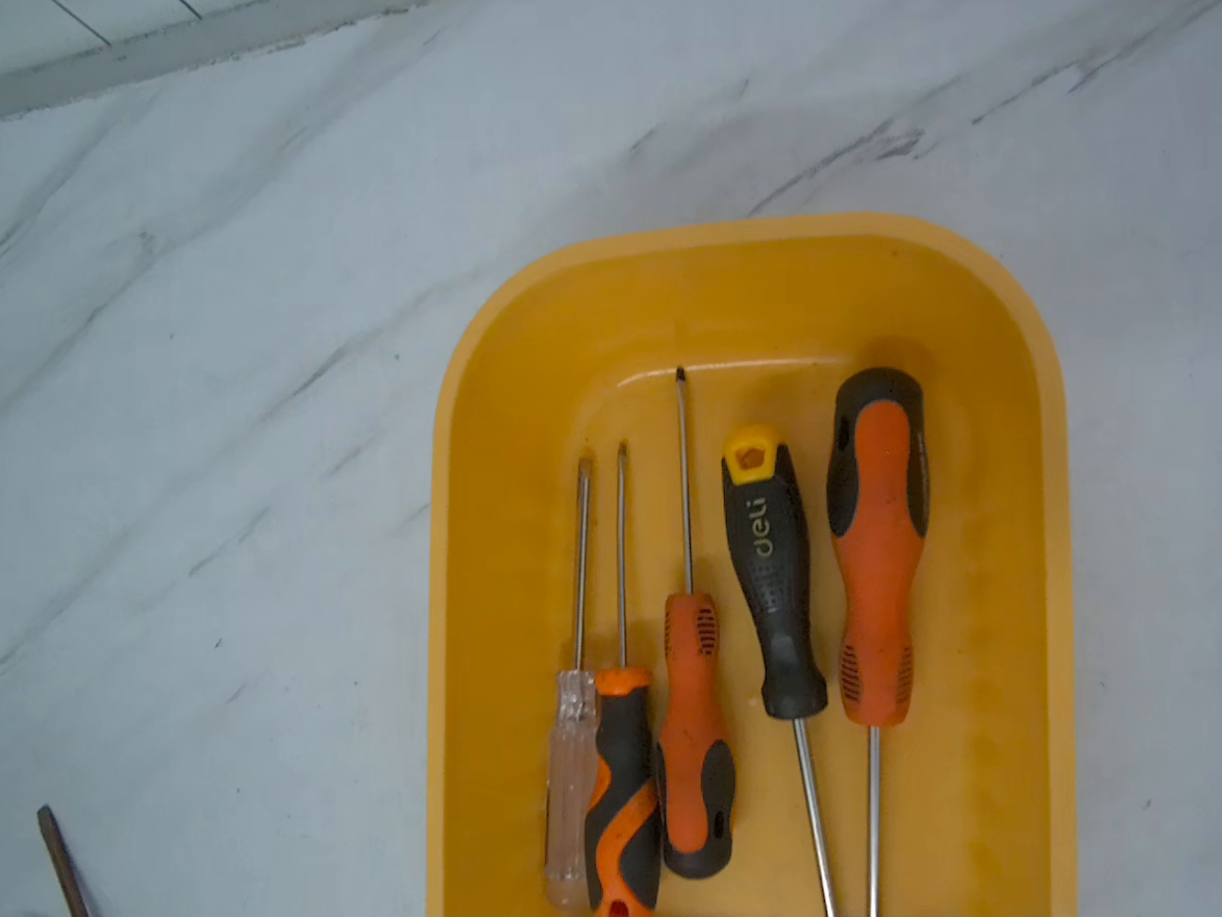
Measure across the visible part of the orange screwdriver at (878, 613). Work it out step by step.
Physical size ≈ 15.3 cm
Edge pixels: (878, 367), (878, 889)
Size in pixels = 889 - 367 = 522 px
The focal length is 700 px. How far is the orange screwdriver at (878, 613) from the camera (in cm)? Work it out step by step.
Depth = focal length * physical size / size in pixels = 700 * 15.3 / 522 = 20.5 cm
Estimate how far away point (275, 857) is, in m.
0.275
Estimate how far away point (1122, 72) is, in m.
0.225
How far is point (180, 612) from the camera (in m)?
0.289
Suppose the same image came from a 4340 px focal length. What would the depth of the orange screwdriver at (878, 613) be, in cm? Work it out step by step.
Depth = focal length * physical size / size in pixels = 4340 * 15.3 / 522 = 127.2 cm
